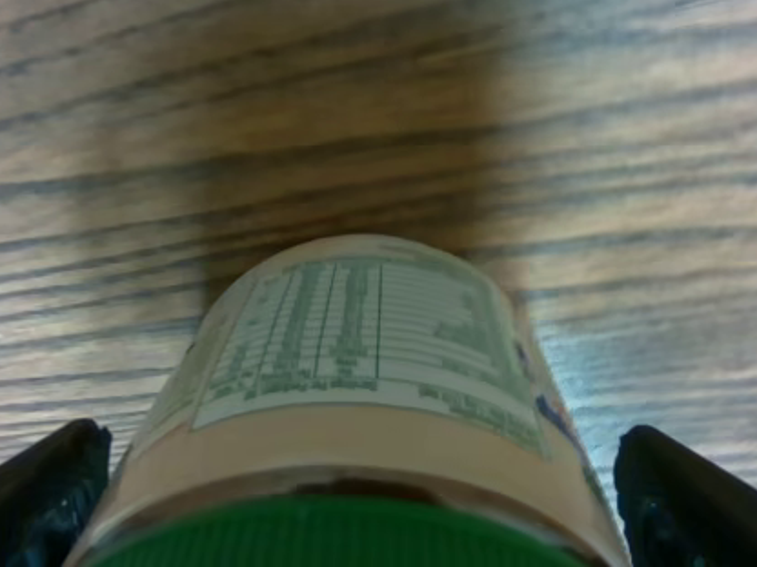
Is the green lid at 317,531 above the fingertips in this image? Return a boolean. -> False
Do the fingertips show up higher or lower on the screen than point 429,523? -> Higher
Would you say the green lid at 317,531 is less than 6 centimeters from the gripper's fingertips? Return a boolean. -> True
